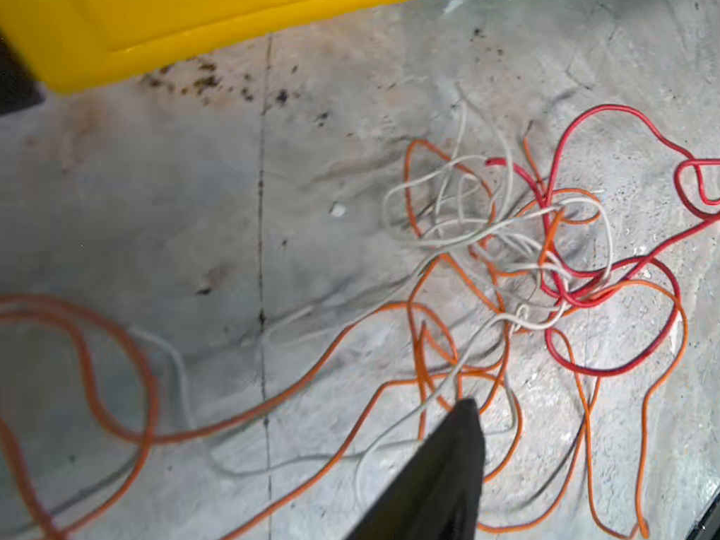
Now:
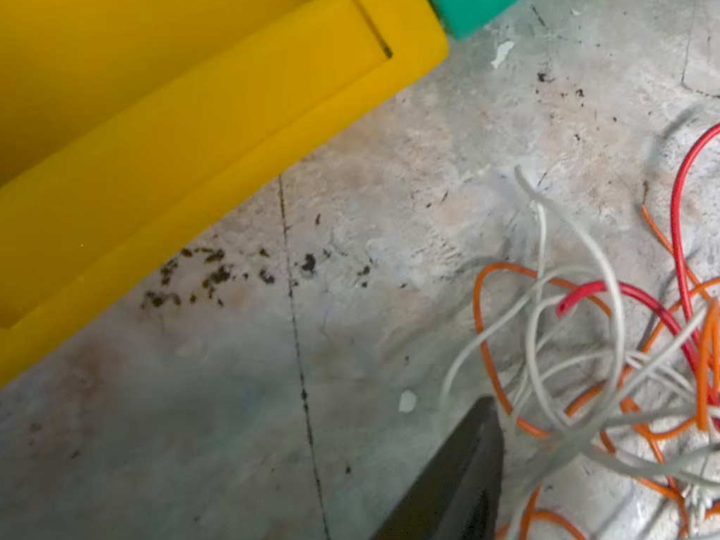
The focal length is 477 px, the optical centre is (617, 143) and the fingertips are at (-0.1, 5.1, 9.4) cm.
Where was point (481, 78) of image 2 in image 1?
[435, 16]
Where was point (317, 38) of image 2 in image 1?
out of view
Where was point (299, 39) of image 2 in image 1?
out of view
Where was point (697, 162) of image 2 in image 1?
[578, 122]
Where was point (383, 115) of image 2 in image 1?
[360, 15]
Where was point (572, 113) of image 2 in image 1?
[491, 63]
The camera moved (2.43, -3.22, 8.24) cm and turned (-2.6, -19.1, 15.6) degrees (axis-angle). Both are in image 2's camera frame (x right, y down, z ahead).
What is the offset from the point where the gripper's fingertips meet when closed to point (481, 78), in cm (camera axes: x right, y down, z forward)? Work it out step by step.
Match in image 1: (435, 16)
Lens distortion: small
With the camera's turn undone = (435, 16) rotated by (2.6, 19.1, -15.6) degrees = (572, 33)
Disparity in x = 572 - 481 = 91 px
Pixels from centre = 572 - 617 = -45 px
Depth = (focal length * move right - pixels from centre * move ahead) / disparity = (477 * 2.43 - (-45) * 8.24) / 91 = (1159.11 - (-370.8)) / 91 = 1529.91 / 91 = 16.8 cm
Right of the camera = (x - centre x) * depth / focal length = (481 - 617) * 16.8 / 477 = -4.8 cm
Down from the camera = (y - centre y) * depth / focal length = (78 - 143) * 16.8 / 477 = -2.3 cm
From the fingertips = (right, down, depth) - fingertips = (-4.8, -2.3, 16.8) - (-0.1, 5.1, 9.4) = (-4.7, -7.4, 7.4) cm
If I closed now, would that point be between the fingertips? no
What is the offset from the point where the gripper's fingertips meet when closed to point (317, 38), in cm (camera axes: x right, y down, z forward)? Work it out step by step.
Match in image 1: out of view, so can't triangulate
Depth ≈ 11.5 cm
Right of the camera = (x - centre x) * depth / focal length = (317 - 617) * 11.5 / 477 = -7.2 cm
Down from the camera = (y - centre y) * depth / focal length = (38 - 143) * 11.5 / 477 = -2.5 cm
From the fingertips = (right, down, depth) - fingertips = (-7.2, -2.5, 11.5) - (-0.1, 5.1, 9.4) = (-7.1, -7.6, 2.1) cm
If I closed now, would that point be between the fingertips? no
